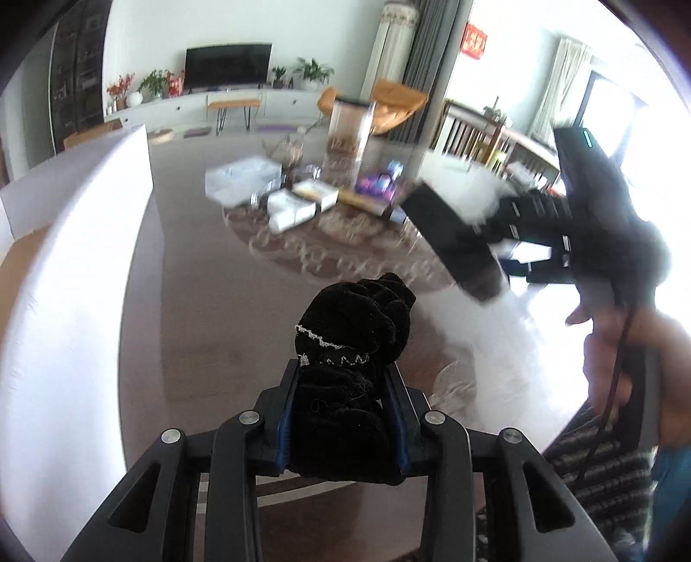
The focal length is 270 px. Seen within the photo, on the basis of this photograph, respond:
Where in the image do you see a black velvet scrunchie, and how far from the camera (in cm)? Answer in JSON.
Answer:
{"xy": [354, 332], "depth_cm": 11.0}

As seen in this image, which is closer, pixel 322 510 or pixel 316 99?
pixel 322 510

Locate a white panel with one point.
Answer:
[77,277]

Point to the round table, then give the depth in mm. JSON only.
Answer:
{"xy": [207, 329], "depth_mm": 179}

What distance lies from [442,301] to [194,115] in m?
3.043

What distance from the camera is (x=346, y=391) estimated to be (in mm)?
93

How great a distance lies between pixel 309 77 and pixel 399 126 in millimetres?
1154

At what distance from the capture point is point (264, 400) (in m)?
0.089

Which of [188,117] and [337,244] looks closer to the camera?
[337,244]

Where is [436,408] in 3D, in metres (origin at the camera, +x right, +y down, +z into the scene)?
(0.071, 0.078, 0.171)

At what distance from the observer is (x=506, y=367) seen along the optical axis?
0.206 metres

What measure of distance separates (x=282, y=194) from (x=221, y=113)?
270.5cm

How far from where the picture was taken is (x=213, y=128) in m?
2.121

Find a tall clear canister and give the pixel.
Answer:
(347, 138)

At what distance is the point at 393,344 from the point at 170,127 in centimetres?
318.5

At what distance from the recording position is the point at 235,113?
2.086 meters

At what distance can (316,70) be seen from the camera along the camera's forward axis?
212.5cm

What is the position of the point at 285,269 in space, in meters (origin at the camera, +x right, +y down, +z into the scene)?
(-0.047, -0.026, 0.233)

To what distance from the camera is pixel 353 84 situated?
7.716 ft

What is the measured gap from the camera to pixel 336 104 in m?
0.440

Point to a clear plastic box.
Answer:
[240,177]

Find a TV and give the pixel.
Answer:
(229, 65)

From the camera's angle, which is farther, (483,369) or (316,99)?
(316,99)
